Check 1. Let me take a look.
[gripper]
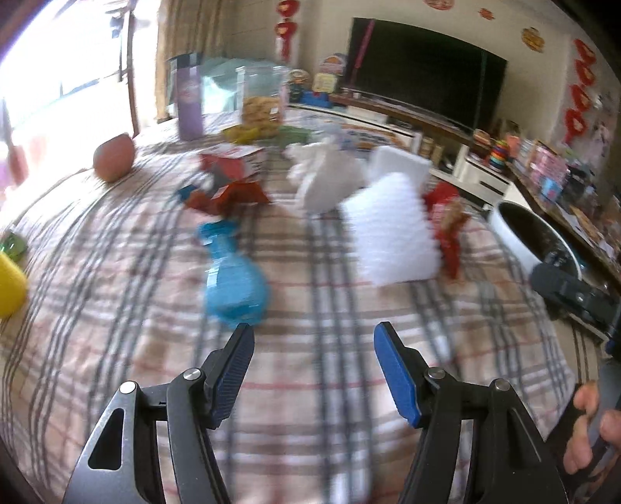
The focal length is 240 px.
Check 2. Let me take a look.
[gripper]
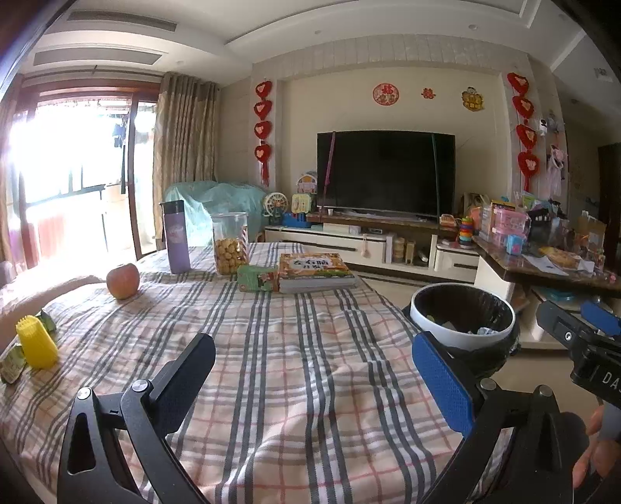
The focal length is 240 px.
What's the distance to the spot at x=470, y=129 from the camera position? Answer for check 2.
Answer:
The spot at x=470, y=129 has a depth from the camera of 151.0 cm.
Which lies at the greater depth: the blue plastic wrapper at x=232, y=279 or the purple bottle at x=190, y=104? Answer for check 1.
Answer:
Out of the blue plastic wrapper at x=232, y=279 and the purple bottle at x=190, y=104, the one further from the camera is the purple bottle.
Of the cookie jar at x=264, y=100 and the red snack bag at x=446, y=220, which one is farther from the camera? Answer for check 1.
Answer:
Of the pair the red snack bag at x=446, y=220 and the cookie jar at x=264, y=100, the one farther out is the cookie jar.
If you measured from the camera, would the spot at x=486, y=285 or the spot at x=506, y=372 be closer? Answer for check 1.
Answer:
Checking the spot at x=486, y=285 against the spot at x=506, y=372, the one with less depth is the spot at x=506, y=372.
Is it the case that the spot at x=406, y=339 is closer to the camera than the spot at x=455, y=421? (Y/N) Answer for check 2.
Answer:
N.
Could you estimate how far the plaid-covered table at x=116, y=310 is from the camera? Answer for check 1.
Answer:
The plaid-covered table at x=116, y=310 has a depth from the camera of 14.8 cm.
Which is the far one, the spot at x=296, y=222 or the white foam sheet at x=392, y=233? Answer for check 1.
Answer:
Of the spot at x=296, y=222 and the white foam sheet at x=392, y=233, the camera is farther from the spot at x=296, y=222.
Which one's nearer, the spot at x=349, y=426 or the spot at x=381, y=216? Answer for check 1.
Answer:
Comparing the spot at x=349, y=426 with the spot at x=381, y=216, the nearer to the camera is the spot at x=349, y=426.
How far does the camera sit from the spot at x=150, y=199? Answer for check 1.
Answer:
The spot at x=150, y=199 has a depth from the camera of 24.9 cm.
